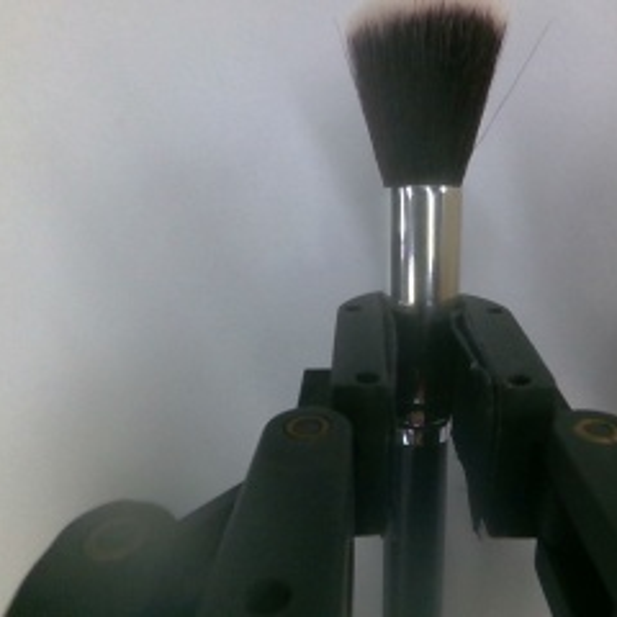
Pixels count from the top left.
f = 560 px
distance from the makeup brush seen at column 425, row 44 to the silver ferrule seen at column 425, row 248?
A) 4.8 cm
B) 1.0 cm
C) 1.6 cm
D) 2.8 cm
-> D
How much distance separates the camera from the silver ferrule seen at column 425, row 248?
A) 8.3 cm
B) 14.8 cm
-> A
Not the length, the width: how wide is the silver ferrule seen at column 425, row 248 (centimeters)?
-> 1.0 cm.
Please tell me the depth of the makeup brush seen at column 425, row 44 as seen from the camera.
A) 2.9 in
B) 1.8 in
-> A
